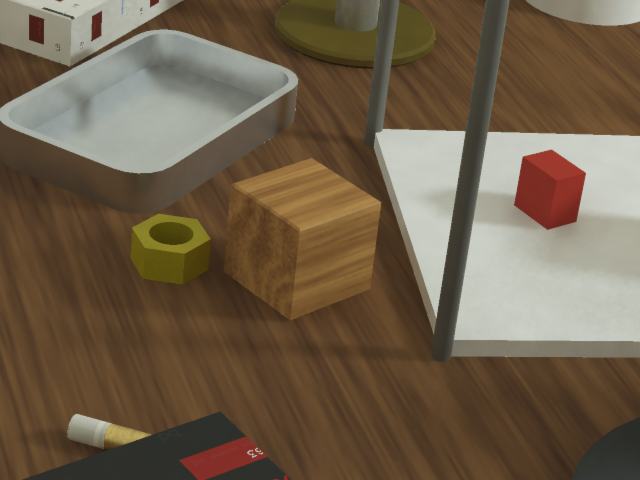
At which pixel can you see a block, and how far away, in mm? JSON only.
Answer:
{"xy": [549, 189], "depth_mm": 857}

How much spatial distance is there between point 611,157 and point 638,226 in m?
0.072

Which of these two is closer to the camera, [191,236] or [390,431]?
[390,431]

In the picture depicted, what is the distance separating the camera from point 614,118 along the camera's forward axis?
100.1 cm

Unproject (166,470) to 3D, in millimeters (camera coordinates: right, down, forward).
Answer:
(-49, 73, 558)

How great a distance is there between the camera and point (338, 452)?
71.0cm

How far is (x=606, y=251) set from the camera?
85.2 cm

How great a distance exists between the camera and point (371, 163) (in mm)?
926

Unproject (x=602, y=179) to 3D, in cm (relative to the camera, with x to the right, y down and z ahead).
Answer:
(14.7, -3.2, 91.6)

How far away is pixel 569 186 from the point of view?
0.858m

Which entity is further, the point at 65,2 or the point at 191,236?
the point at 65,2

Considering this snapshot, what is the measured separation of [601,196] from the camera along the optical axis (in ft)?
2.953

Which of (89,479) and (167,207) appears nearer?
(89,479)

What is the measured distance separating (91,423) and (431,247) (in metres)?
0.216

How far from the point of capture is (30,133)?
2.855 feet

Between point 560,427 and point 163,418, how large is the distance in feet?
0.547

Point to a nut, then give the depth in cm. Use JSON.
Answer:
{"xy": [170, 249], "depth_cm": 79.9}

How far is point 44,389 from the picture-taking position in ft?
2.387

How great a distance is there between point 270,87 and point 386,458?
0.315 meters
